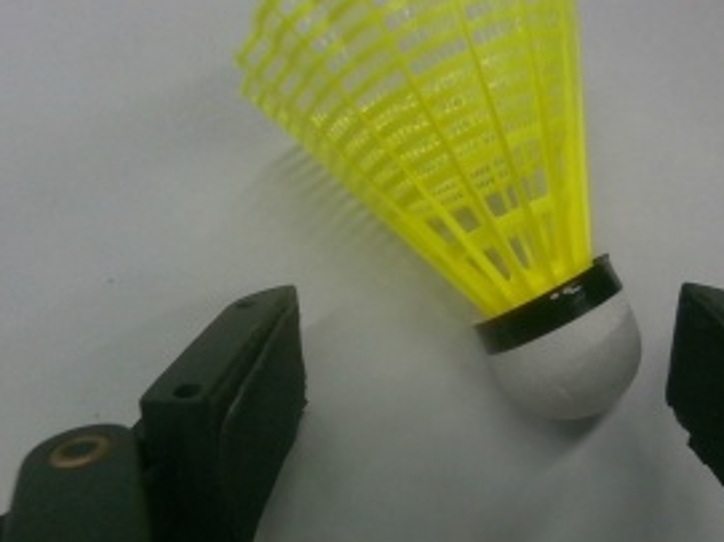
Input: Find the distance between the shuttlecock located at <466, 169> and the camera.
Output: 9.0 cm
Input: Measured from the camera, is point <249, 324> farther than point <207, 209>? (yes/no)
Output: no
Input: Need the closer of point <353, 217> and point <303, 52> to the camera.
Output: point <303, 52>
Input: Determine the distance from point <249, 324> to the shuttlecock located at <466, 169>.
Output: 4.0 cm
